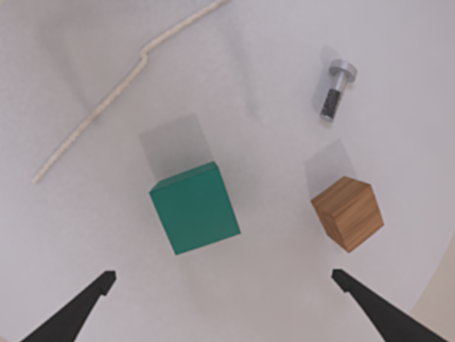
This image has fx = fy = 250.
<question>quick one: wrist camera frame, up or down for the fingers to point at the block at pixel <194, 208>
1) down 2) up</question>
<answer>2)</answer>
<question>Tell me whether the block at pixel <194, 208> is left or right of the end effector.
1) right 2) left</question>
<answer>2)</answer>
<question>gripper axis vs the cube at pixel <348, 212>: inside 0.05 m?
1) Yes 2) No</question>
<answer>2)</answer>
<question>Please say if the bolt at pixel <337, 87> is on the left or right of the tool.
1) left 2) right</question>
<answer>2)</answer>
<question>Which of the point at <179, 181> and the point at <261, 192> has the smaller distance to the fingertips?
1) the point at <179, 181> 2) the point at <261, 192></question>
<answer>1)</answer>
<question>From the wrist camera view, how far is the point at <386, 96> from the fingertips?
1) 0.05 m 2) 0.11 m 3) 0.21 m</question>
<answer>3)</answer>
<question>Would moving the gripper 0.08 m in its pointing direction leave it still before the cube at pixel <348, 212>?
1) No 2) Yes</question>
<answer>1)</answer>
